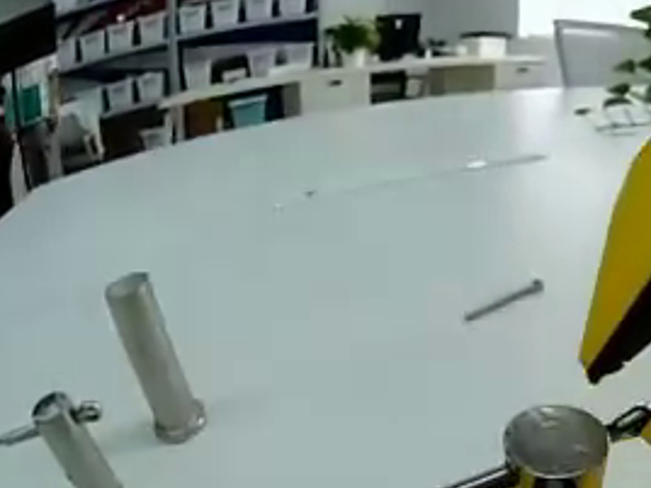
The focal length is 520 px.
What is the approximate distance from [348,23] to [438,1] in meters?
2.59

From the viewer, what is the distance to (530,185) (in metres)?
0.43

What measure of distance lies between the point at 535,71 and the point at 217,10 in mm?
3168

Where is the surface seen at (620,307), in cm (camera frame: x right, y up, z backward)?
(5.5, -1.2, -8.5)

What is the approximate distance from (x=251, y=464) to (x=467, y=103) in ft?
3.14

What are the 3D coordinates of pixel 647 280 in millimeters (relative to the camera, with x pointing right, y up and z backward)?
(58, -6, -80)

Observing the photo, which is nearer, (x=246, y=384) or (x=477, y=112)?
(x=246, y=384)

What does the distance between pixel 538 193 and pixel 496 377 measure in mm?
255

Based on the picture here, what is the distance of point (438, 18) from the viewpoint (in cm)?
541.0

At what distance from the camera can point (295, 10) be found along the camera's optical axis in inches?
193.09

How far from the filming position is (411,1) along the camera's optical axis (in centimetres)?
521.5

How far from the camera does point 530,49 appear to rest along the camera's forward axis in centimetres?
383.3

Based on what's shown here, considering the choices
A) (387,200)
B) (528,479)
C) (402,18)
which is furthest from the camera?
(402,18)

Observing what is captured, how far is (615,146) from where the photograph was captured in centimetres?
54.5

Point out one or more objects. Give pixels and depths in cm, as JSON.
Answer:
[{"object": "loose cotter pin", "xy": [506, 299], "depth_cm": 24.9}]

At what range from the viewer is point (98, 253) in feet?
1.48

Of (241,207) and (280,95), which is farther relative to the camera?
(280,95)

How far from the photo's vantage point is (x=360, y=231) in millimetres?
376
